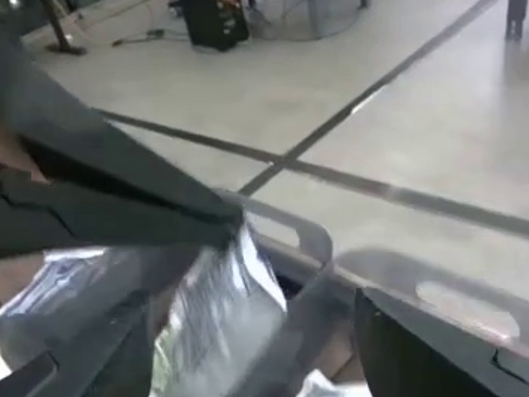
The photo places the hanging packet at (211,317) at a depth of 10.4 centimetres.
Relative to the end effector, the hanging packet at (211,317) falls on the left.
